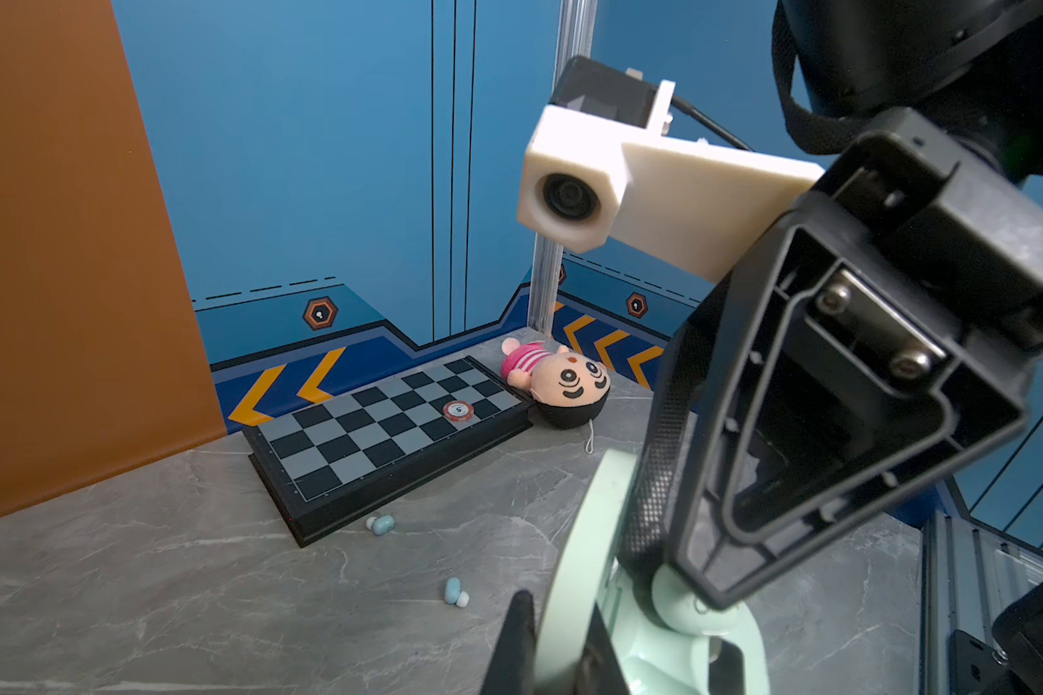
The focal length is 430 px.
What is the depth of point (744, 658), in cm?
9.8
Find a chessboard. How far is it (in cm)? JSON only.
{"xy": [349, 452], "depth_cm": 48.2}
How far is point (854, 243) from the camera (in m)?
0.101
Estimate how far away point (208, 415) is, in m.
0.530
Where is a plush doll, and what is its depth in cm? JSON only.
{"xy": [566, 383], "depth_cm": 59.0}
